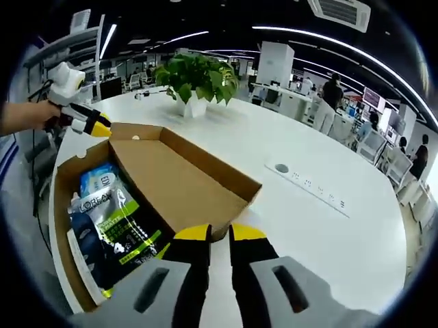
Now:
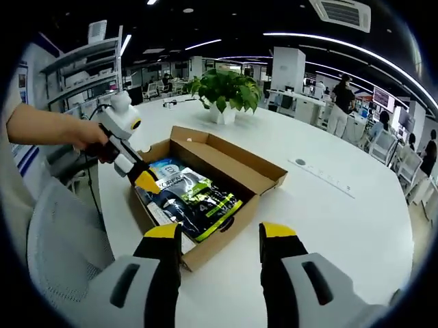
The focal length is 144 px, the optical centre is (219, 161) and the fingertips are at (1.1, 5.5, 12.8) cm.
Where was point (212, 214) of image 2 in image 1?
[128, 260]
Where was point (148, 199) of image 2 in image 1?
[70, 223]
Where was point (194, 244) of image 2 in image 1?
[104, 297]
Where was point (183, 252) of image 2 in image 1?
[96, 302]
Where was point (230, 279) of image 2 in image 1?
out of view
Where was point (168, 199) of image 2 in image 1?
[84, 229]
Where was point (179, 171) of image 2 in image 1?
[113, 184]
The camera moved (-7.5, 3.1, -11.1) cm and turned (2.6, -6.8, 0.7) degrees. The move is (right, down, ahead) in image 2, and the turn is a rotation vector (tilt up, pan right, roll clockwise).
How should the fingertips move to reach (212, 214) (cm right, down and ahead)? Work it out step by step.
Same point in image 1: (128, 260)
Lens distortion: too large to triangulate
Depth by eye ≈ 22.1 cm
Right of the camera ≈ -1.2 cm
Down from the camera ≈ 8.5 cm
From the fingertips = (right, down, depth) − fingertips = (-1.2, 8.5, 22.1) − (1.1, 5.5, 12.8) = (-2.3, 3.0, 9.3) cm
Would the fingertips close on that exact spot? no
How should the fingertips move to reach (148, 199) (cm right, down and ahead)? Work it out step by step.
Same point in image 1: (70, 223)
Lens distortion: too large to triangulate
Depth by eye ≈ 24.0 cm
Right of the camera ≈ -13.3 cm
Down from the camera ≈ 7.2 cm
From the fingertips = (right, down, depth) − fingertips = (-13.3, 7.2, 24.0) − (1.1, 5.5, 12.8) = (-14.4, 1.7, 11.2) cm
Would the fingertips close on that exact spot? no
